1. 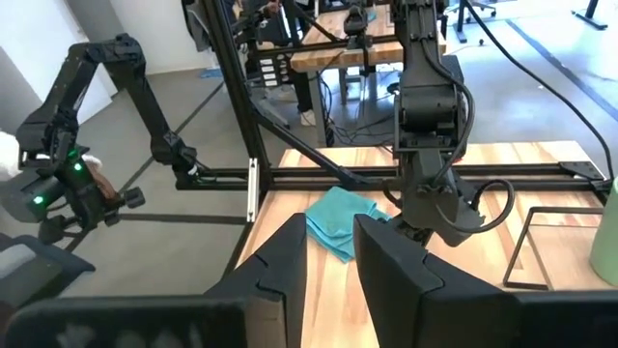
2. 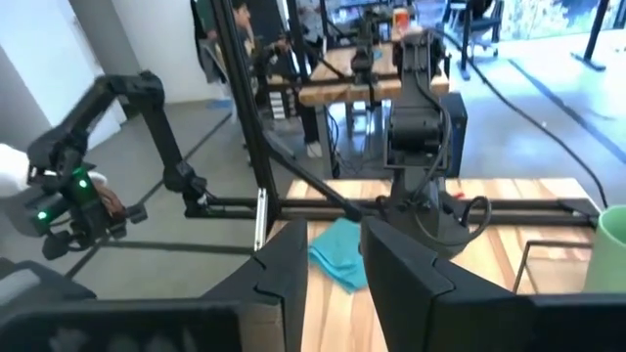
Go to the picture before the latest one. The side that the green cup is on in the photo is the right.
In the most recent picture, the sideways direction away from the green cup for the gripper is left.
